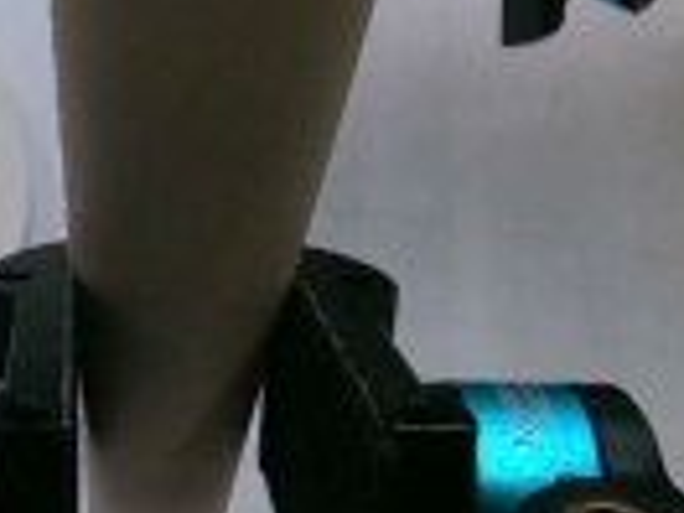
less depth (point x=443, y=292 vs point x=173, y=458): point x=173, y=458
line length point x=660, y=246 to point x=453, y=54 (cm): 10.8
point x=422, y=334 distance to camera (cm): 38.8
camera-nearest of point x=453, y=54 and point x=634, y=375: point x=634, y=375
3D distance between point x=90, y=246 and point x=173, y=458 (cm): 3.0
